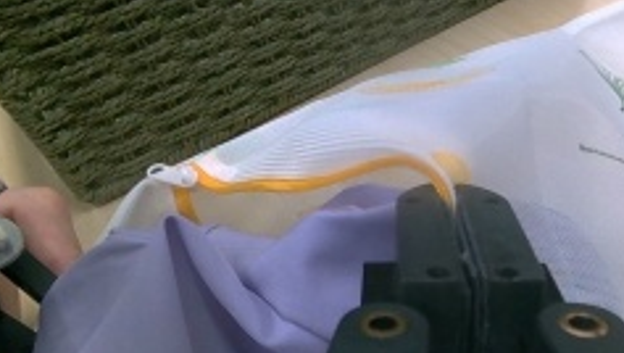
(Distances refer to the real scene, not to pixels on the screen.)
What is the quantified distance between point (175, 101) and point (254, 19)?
5.9cm

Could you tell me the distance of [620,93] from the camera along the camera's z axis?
276mm

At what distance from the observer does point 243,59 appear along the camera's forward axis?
1.039ft

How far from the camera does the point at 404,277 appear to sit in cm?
7.7

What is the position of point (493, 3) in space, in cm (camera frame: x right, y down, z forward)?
(11.9, -11.3, 36.7)

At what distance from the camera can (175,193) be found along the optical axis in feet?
0.531

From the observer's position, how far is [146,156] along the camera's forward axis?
32.3cm

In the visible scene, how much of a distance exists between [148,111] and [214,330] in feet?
0.709

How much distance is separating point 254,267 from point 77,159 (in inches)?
8.13

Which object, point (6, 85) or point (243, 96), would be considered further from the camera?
point (243, 96)

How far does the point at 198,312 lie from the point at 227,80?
0.713 ft

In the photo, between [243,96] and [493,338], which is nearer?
[493,338]

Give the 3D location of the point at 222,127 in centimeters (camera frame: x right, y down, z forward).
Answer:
(-4.9, -2.7, 33.3)

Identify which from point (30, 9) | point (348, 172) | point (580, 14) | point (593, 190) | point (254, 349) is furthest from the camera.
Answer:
point (580, 14)

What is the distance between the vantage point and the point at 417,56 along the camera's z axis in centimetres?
35.3

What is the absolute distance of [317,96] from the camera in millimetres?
348

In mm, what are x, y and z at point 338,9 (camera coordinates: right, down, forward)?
(16, -93, 324)

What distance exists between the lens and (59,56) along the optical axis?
0.921 feet

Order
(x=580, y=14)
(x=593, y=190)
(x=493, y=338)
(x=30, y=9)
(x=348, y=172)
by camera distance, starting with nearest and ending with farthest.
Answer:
(x=493, y=338) → (x=348, y=172) → (x=593, y=190) → (x=30, y=9) → (x=580, y=14)

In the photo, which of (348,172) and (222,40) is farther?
(222,40)

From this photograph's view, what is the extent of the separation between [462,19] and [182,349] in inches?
12.19

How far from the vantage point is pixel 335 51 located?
13.28 inches

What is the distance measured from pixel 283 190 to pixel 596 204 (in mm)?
143
